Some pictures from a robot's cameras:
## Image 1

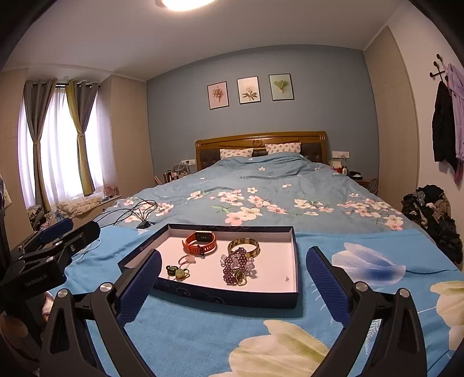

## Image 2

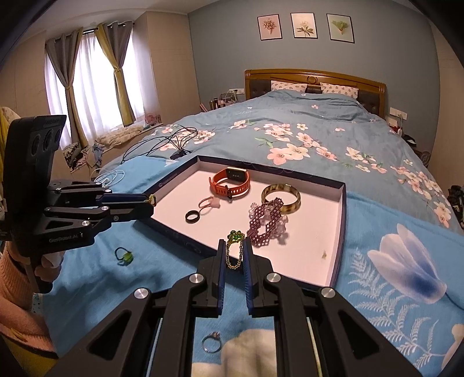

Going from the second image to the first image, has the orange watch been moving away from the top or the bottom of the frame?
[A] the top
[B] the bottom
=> A
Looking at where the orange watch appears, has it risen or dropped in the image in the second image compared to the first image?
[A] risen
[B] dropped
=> A
